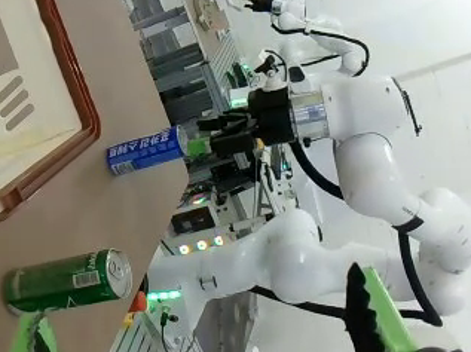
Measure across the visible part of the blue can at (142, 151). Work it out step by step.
Actual span ≈ 13.3 cm
Edge pixels: (107, 162), (186, 140)
Apparent span = √((186 − 107)² + (162 − 140)²) = 82 px
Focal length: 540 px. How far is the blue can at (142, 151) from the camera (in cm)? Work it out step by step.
Distance from the camera = focal length × actual span / apparent span = 540 × 13.3 / 82 = 87.6 cm
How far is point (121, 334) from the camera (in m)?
1.019
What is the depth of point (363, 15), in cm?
402.3
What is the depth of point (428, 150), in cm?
427.8
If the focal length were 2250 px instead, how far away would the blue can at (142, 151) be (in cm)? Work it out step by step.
Distance from the camera = focal length × actual span / apparent span = 2250 × 13.3 / 82 = 364.9 cm
